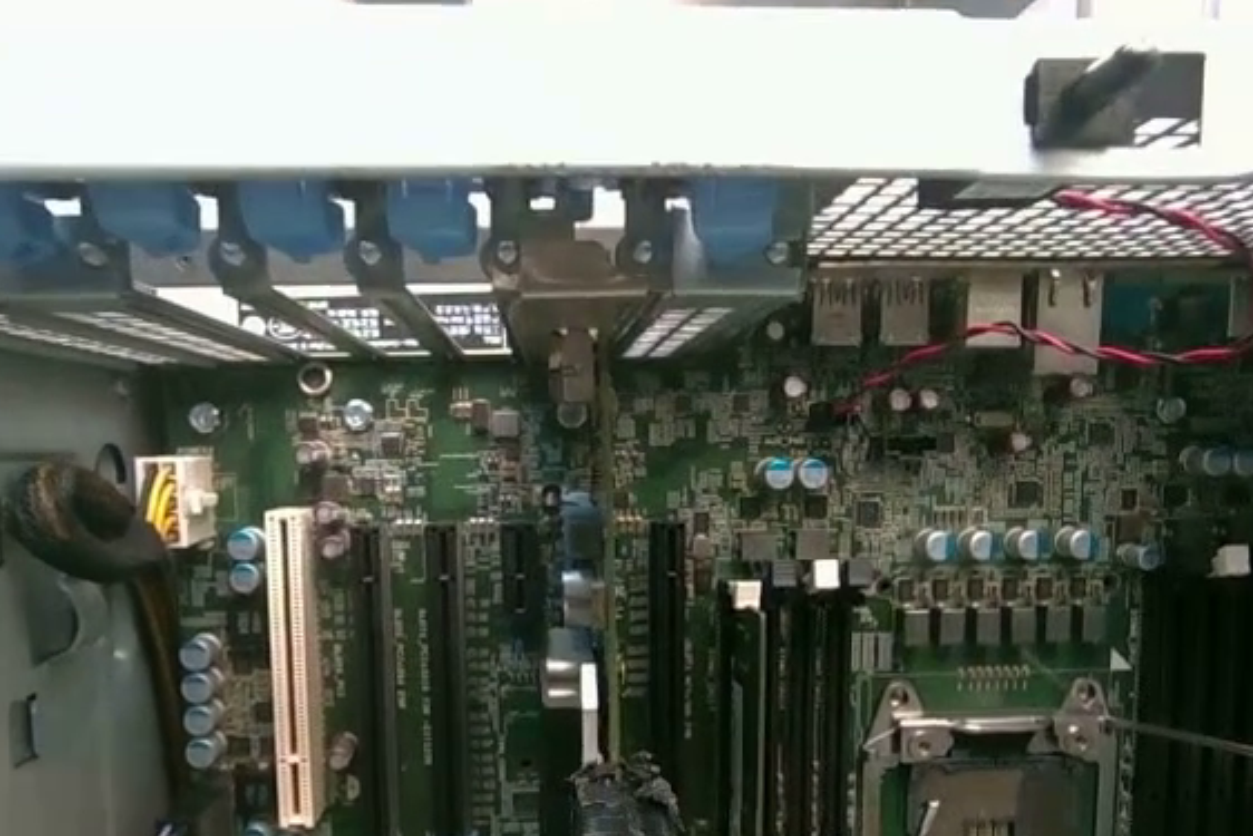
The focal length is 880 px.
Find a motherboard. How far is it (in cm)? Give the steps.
Pixel: (774, 574)
Endpoints: (179, 581), (1141, 626)
Span in the image = sqrt((1141 - 179)^2 + (626 - 581)^2) = 963 px
Actual span ≈ 27.5 cm
Depth = focal length * actual span / span in the image = 880 * 27.5 / 963 = 25.1 cm
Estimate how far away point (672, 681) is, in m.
0.247
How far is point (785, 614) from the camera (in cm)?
24.4
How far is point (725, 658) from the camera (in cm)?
24.7
